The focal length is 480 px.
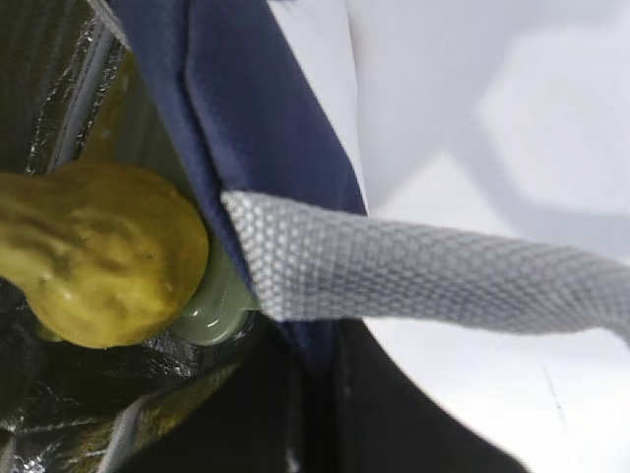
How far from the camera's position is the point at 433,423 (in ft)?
0.217

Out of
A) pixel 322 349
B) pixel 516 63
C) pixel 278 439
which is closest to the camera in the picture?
pixel 278 439

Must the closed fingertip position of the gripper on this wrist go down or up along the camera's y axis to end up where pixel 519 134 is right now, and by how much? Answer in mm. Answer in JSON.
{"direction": "up", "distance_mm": 63}

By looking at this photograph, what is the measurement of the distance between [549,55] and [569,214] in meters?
0.069

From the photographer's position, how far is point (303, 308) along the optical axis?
9.1 cm

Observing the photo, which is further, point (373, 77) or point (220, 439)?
point (373, 77)

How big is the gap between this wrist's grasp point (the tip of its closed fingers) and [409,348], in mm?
138

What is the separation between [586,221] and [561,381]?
0.236ft

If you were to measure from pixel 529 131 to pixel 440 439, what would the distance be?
0.606 ft

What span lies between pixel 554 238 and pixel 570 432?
0.282 ft

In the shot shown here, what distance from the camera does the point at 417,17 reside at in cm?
23.2

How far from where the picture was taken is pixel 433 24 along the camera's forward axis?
229 millimetres

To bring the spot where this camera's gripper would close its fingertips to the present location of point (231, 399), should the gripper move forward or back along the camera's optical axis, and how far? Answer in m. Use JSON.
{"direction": "back", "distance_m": 0.048}

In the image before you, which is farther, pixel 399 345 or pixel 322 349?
pixel 399 345

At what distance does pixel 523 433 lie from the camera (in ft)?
0.736

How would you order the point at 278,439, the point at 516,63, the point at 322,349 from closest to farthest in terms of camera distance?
the point at 278,439, the point at 322,349, the point at 516,63

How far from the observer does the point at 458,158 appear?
0.749ft

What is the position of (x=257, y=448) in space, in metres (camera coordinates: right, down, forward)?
(-0.007, 0.028, 0.060)

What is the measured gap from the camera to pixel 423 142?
0.235 m

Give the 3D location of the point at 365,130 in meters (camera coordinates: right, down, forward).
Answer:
(0.025, -0.045, 0.246)

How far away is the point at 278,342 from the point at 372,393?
0.074 feet

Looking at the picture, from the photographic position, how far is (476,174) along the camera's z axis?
0.739ft

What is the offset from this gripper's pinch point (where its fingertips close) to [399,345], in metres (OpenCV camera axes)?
(0.043, 0.039, 0.126)

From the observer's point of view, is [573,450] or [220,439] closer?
[220,439]

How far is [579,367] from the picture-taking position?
0.696 ft

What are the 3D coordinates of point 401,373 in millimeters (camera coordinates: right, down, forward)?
(14, 26, 80)

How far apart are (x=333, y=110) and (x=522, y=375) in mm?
156
